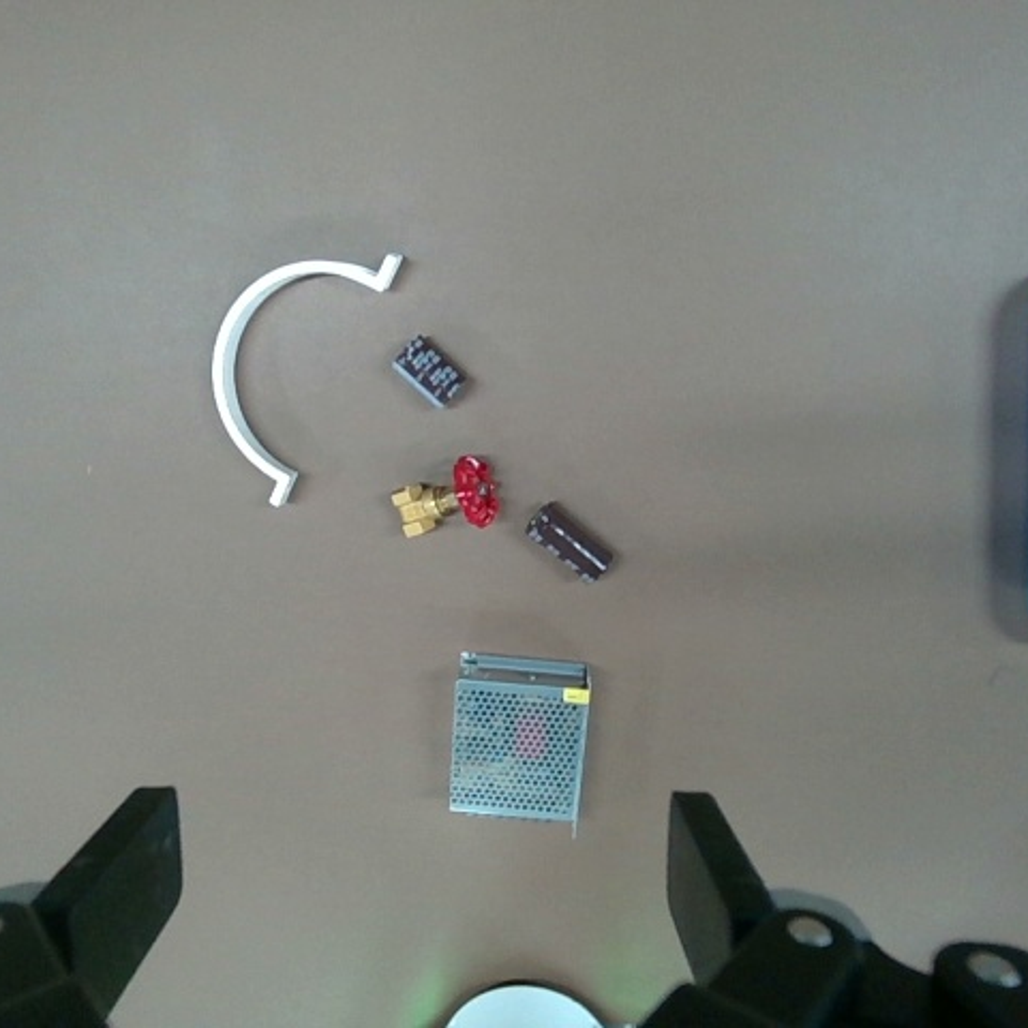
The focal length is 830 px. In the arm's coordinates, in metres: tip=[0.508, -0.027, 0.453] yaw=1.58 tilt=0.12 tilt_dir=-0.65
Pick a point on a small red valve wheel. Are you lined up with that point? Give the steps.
Small red valve wheel: pixel (476, 491)
Going straight down, the gripper lands at: (508, 493)
Error right in the image ≈ -0.021 m
Error up in the image ≈ 0.008 m
Image right, in the arm's axes = (cos(yaw), sin(yaw)) = (cos(1.58), sin(1.58)) = (-0.009, 1.000)
Image up, in the arm's axes = (-sin(yaw), cos(yaw)) = (-1.000, -0.009)
Move = error right · image right + error up · image up = -0.021 · (-0.009, 1.000) + 0.008 · (-1.000, -0.009) = (-0.008, -0.021) m
New position = tip + move = (0.508, -0.027) + (-0.008, -0.021) = (0.500, -0.048) m
Distance to move = √((-0.008)² + (-0.021)²) = 0.022 m
Lined up (within 0.02 m)? 0.022 ≥ 0.02, so no
